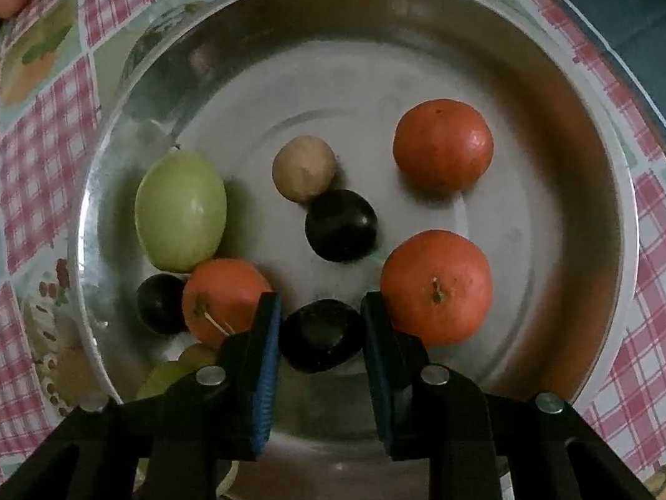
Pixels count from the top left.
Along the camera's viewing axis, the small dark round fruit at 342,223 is 13.6 centimetres out.
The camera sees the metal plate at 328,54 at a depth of 17.1 centimetres.
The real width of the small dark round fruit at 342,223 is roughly 2.7 centimetres.
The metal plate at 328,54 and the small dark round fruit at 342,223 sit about 8.5 centimetres from each other.
